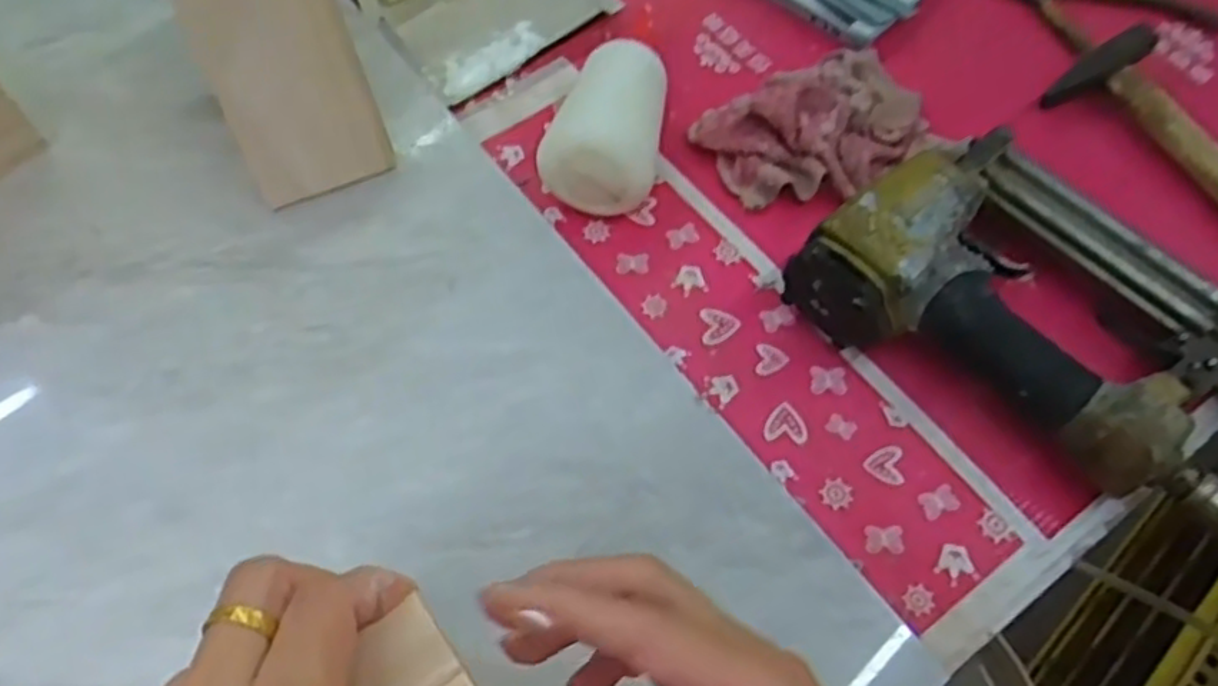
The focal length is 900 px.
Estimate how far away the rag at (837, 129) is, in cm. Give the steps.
Edges: (728, 190), (920, 94)
Actual size ≈ 12.6 cm
Size in the image = √((920 - 728)² + (190 - 94)²) = 215 px
Distance = focal length × actual size / size in the image = 900 × 12.6 / 215 = 52.7 cm
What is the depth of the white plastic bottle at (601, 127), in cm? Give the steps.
Edges: (605, 42), (605, 217)
Actual size ≈ 10.1 cm
Size in the image = 217 - 42 = 175 px
Distance = focal length × actual size / size in the image = 900 × 10.1 / 175 = 51.9 cm
